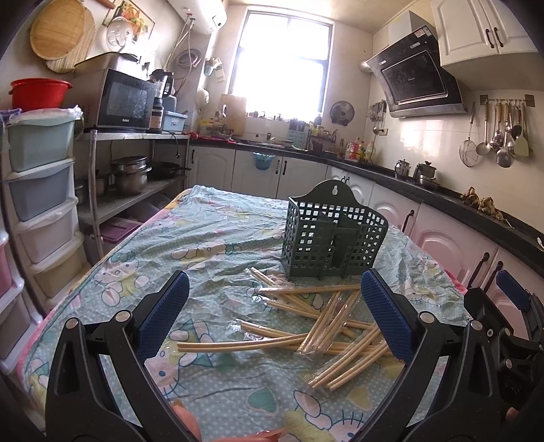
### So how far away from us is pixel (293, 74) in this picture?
206 cm

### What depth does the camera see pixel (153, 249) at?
34 cm

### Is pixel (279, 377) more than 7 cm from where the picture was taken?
yep

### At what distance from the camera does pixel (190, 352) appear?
17 cm

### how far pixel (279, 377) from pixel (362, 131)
255 cm

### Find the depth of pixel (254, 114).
214 cm

